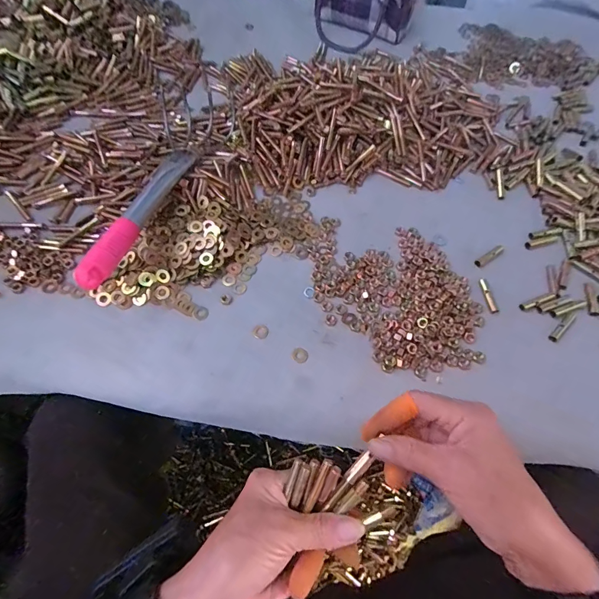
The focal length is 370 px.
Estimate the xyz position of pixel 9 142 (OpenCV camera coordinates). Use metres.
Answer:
(-0.424, -0.229, 0.540)

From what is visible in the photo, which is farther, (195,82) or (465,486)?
(195,82)

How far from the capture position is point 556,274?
1.519 ft

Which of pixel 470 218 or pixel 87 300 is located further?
pixel 470 218

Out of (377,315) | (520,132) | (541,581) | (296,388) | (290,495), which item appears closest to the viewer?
(541,581)

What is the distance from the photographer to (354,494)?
0.274 metres

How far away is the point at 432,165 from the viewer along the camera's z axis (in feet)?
1.768

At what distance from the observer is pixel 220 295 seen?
45.0 cm

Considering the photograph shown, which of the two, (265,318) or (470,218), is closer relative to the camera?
(265,318)

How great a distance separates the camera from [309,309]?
442 mm

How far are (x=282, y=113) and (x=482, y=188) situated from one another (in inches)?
12.41

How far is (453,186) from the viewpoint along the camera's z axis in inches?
21.60

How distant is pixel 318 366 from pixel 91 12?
73.9 centimetres

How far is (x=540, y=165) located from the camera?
0.549m

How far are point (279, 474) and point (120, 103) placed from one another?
2.025 feet

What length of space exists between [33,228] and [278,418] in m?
0.399

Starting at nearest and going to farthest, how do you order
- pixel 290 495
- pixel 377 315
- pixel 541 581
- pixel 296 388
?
1. pixel 541 581
2. pixel 290 495
3. pixel 296 388
4. pixel 377 315

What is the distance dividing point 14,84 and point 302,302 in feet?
1.841

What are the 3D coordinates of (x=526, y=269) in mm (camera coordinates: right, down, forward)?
(287, -38, 468)

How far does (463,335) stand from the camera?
1.378 feet

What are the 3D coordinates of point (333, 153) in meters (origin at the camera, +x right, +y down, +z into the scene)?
(0.049, -0.212, 0.536)

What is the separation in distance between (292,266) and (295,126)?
224 mm

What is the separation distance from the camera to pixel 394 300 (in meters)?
0.443
